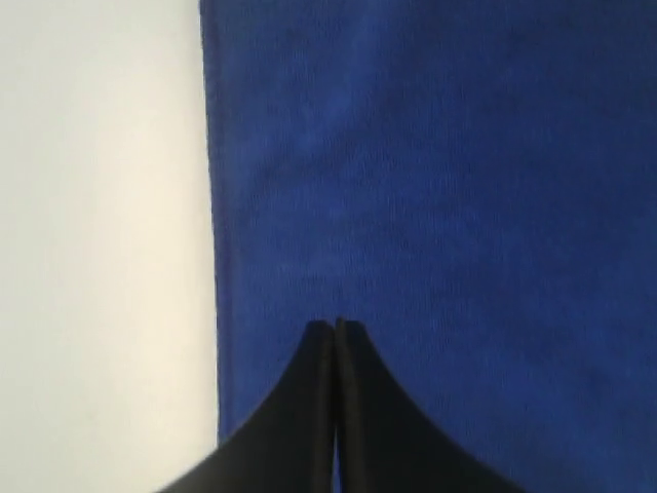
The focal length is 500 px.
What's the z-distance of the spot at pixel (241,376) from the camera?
19.7 centimetres
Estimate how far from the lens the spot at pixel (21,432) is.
20.0 centimetres
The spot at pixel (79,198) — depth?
18.6 centimetres
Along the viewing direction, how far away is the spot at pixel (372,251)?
18.8 centimetres
